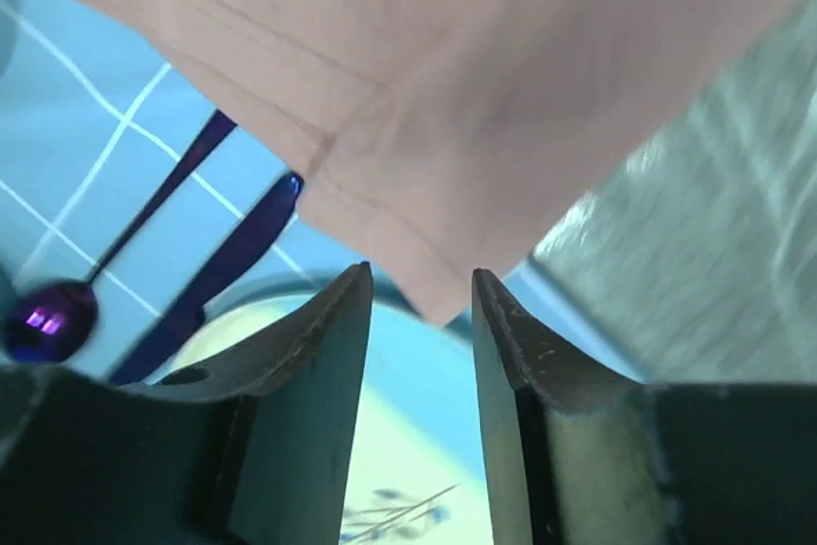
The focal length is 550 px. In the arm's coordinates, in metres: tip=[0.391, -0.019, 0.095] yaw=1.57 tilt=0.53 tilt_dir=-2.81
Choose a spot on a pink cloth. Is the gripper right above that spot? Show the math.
Pink cloth: pixel (454, 49)
Spot straight below the gripper: (466, 184)
Error right in the image: about -0.006 m
Error up in the image: about 0.054 m
Image right, in the arm's axes = (cos(yaw), sin(yaw)) = (cos(1.57), sin(1.57)) = (0.001, 1.000)
Image up, in the arm's axes = (-sin(yaw), cos(yaw)) = (-1.000, 0.001)
Move = error right * image right + error up * image up = -0.006 * (0.001, 1.000) + 0.054 * (-1.000, 0.001) = (-0.054, -0.006) m
Goal = tip + move = (0.391, -0.019) + (-0.054, -0.006) = (0.337, -0.025) m
Length of the move = sqrt((-0.054)^2 + (-0.006)^2) = 0.054 m
Lined up (within 0.02 m)? 0.054 >= 0.02, so no
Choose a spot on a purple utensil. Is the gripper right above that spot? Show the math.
Purple utensil: pixel (50, 322)
Spot straight below the gripper: (466, 184)
Error right in the image: about -0.207 m
Error up in the image: about -0.081 m
Image right, in the arm's axes = (cos(yaw), sin(yaw)) = (cos(1.57), sin(1.57)) = (0.001, 1.000)
Image up, in the arm's axes = (-sin(yaw), cos(yaw)) = (-1.000, 0.001)
Move = error right * image right + error up * image up = -0.207 * (0.001, 1.000) + (-0.081) * (-1.000, 0.001) = (0.081, -0.207) m
Goal = tip + move = (0.391, -0.019) + (0.081, -0.207) = (0.472, -0.226) m
Length of the move = sqrt(0.081^2 + (-0.207)^2) = 0.222 m
Lined up (within 0.02 m)? 0.222 >= 0.02, so no
